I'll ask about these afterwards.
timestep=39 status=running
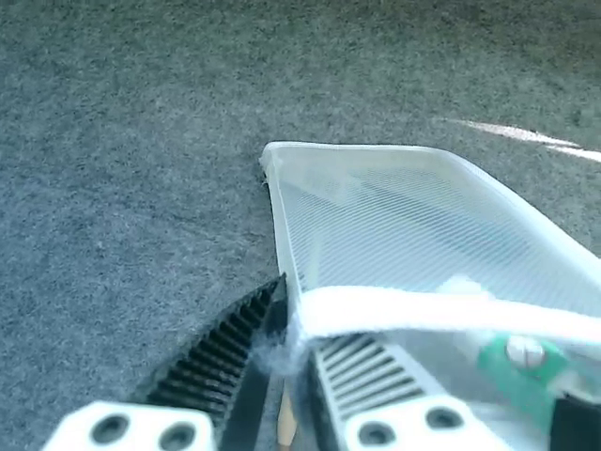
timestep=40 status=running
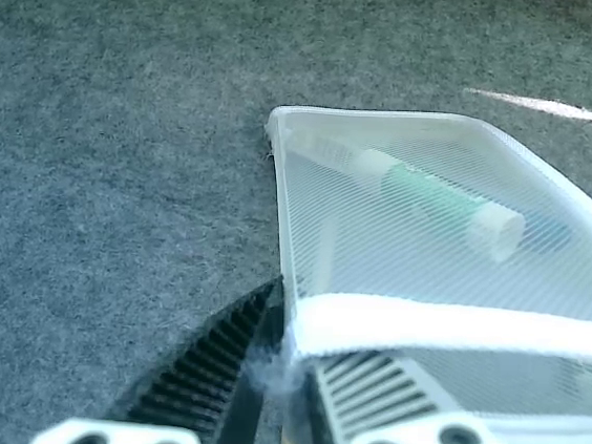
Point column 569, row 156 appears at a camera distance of 27.6 cm.
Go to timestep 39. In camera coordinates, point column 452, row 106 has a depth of 30.2 cm.
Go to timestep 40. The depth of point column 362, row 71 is 29.3 cm.
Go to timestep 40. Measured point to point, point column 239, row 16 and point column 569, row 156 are 21.8 cm apart.
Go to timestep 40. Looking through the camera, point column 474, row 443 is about 7.4 cm away.
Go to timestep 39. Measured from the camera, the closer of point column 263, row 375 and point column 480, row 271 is point column 263, row 375.
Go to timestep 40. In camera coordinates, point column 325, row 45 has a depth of 29.8 cm.
